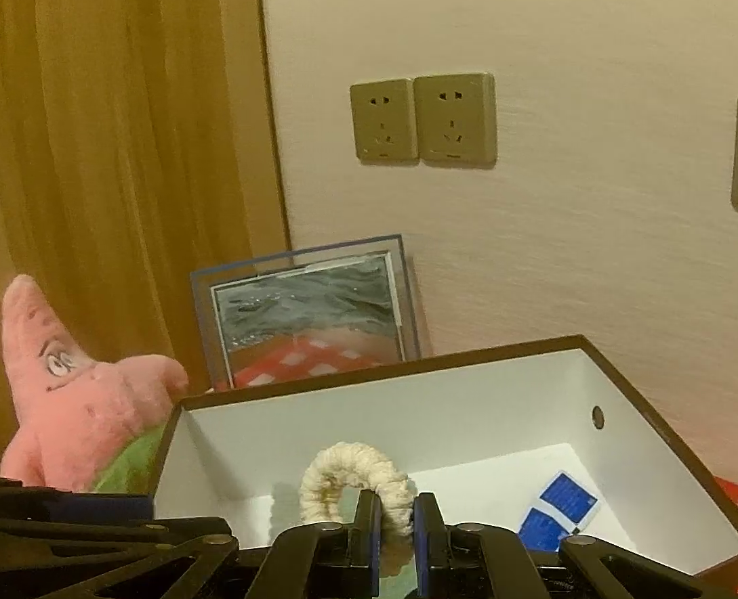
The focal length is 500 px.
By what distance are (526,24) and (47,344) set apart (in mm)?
507

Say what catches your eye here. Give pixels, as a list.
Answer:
- cream rope ring (353,472)

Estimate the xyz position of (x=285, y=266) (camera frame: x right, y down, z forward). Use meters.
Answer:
(-0.084, -0.035, 0.510)

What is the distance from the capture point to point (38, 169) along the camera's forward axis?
0.417 meters

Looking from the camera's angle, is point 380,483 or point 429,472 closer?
point 380,483

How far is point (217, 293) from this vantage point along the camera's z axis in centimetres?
49.8

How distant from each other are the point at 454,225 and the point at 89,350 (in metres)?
0.407

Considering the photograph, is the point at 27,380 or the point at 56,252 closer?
the point at 27,380

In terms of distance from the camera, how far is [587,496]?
367mm

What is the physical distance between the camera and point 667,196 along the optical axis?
34.6cm

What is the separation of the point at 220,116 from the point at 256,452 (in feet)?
1.295

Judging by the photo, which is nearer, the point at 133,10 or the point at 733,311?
the point at 733,311

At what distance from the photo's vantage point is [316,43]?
538mm

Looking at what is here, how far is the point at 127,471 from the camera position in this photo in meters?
0.378

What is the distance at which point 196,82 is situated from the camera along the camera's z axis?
0.530 metres

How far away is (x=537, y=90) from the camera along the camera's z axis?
393 millimetres

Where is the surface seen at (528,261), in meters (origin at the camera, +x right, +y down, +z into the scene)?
(0.149, -0.038, 0.459)

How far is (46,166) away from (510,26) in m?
0.451
